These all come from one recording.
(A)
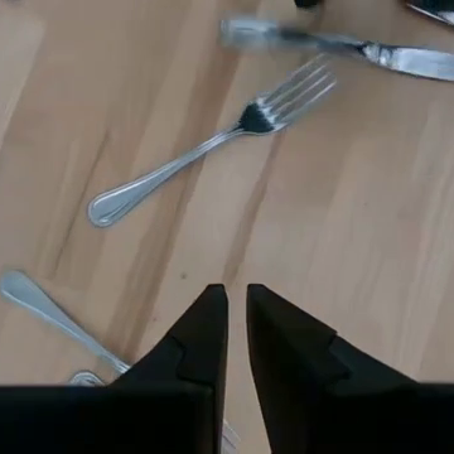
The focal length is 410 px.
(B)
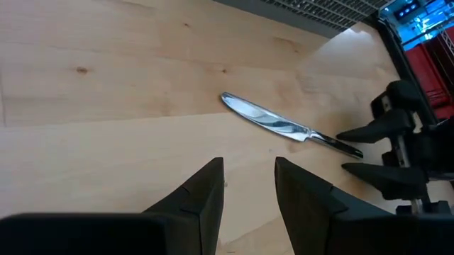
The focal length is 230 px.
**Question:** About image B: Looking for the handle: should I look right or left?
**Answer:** Right.

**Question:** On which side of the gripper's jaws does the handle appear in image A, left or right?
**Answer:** Left.

